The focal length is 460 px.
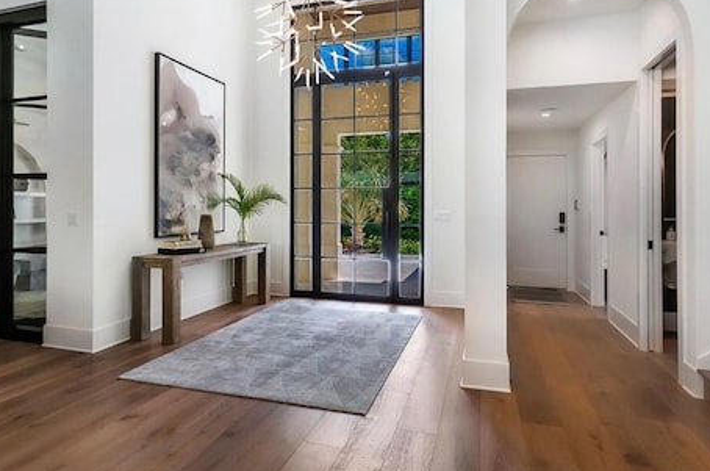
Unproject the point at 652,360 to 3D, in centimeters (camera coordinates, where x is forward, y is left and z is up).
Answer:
(373, -229, -95)

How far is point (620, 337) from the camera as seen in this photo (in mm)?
4402

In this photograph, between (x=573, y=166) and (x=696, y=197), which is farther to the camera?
(x=573, y=166)

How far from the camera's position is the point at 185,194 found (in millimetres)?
4727

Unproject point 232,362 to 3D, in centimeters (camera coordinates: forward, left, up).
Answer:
(343, 93, -94)

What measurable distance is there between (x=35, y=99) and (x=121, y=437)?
3.15 meters

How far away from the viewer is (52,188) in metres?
3.67

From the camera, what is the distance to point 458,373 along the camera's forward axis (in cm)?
334

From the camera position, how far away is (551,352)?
3.87 m

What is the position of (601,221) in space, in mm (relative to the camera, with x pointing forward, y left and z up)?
(5559, -2892, 183)

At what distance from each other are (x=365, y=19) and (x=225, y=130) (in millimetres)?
2304

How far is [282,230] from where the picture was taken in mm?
6087

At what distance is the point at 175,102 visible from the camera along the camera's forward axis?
448 centimetres

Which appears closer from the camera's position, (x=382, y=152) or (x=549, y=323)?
(x=549, y=323)

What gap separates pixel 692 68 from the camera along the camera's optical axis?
2.94m

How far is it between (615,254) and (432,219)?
6.27 feet

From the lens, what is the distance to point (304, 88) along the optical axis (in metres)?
5.97

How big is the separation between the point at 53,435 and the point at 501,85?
3.23 meters

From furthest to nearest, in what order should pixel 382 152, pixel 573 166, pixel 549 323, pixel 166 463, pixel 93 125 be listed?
pixel 573 166
pixel 382 152
pixel 549 323
pixel 93 125
pixel 166 463

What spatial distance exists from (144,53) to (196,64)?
840mm

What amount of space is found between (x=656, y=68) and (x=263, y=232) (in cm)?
462

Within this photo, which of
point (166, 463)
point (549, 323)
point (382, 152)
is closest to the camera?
point (166, 463)

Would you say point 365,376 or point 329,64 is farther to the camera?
point 329,64
